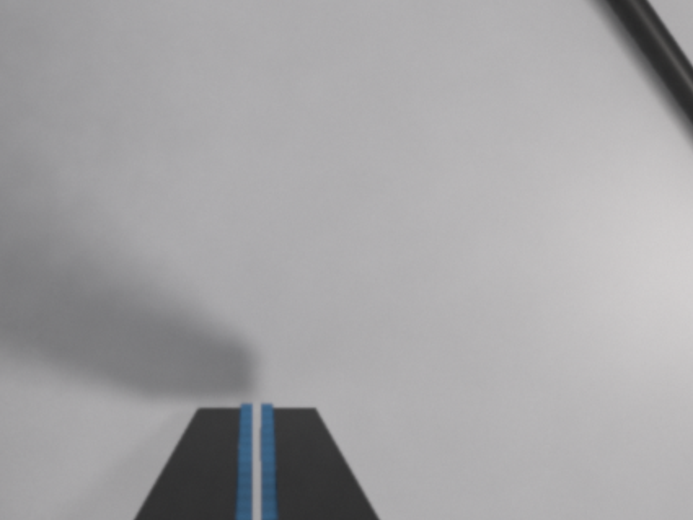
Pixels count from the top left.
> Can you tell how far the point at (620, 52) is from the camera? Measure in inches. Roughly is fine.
5
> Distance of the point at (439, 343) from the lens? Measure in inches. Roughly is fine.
5
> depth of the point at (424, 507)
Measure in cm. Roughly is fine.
14
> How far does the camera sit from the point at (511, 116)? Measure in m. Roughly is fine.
0.12
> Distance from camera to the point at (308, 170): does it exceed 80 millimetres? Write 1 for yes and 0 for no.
1
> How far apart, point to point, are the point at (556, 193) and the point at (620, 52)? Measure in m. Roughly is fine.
0.02
